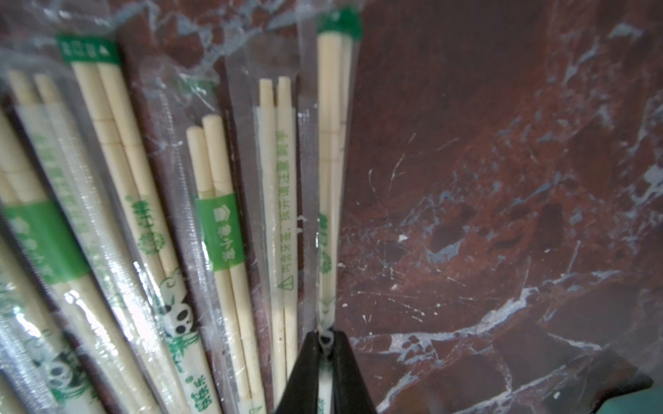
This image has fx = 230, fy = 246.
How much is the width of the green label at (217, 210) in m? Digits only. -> 0.013
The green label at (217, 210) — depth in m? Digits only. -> 0.081
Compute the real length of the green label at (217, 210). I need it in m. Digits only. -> 0.027
